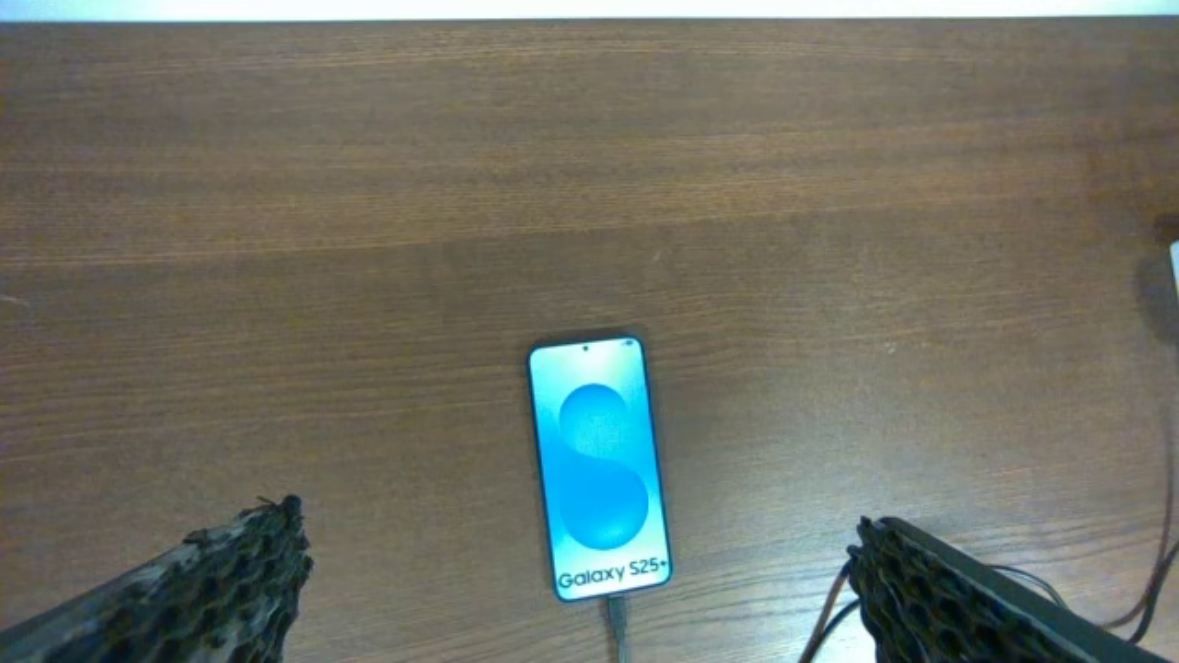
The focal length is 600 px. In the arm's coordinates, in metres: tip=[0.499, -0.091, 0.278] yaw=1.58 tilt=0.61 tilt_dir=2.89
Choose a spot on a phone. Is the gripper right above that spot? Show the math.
Phone: pixel (586, 376)
Spot straight below the gripper: (507, 445)
Gap right in the picture ~ 0.047 m
Gap up in the picture ~ 0.044 m
Picture right, in the arm's axes = (cos(yaw), sin(yaw)) = (cos(1.58), sin(1.58)) = (-0.009, 1.000)
Picture up, in the arm's axes = (-sin(yaw), cos(yaw)) = (-1.000, -0.009)
Move = gap right * picture right + gap up * picture up = 0.047 * (-0.009, 1.000) + 0.044 * (-1.000, -0.009) = (-0.044, 0.047) m
Goal = tip + move = (0.499, -0.091) + (-0.044, 0.047) = (0.455, -0.044) m
Length of the move = sqrt((-0.044)**2 + 0.047**2) = 0.064 m
Lined up (within 0.02 m)? 0.064 >= 0.02, so no
